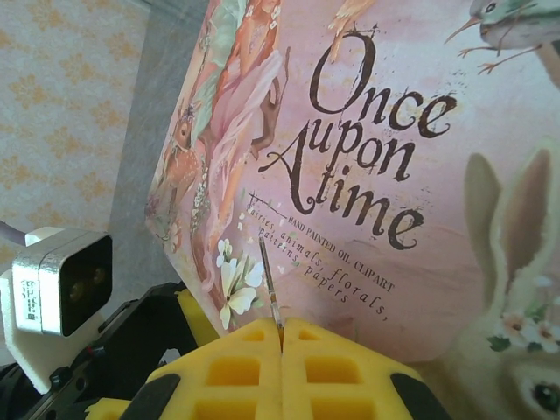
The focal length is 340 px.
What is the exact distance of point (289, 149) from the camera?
0.403ft

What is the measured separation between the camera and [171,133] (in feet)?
0.711

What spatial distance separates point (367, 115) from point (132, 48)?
0.745 m

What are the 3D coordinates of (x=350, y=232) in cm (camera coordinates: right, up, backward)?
(1.9, -0.7, -9.5)

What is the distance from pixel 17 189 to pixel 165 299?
0.538m

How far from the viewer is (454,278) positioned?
0.237 feet

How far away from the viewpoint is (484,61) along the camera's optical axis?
0.075 metres

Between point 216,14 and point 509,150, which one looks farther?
point 216,14

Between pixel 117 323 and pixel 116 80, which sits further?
pixel 116 80

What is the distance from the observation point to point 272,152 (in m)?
0.130

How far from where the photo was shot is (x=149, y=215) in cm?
22.2

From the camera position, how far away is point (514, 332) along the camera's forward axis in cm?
6.3

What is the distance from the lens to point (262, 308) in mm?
120

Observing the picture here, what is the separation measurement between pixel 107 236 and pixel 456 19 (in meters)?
0.185

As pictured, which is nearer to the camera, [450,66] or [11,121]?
[450,66]

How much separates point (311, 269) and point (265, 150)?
53mm

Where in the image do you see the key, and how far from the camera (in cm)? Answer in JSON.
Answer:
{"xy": [270, 289], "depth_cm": 11.5}

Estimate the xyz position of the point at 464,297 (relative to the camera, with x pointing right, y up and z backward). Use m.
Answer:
(0.037, -0.019, -0.070)
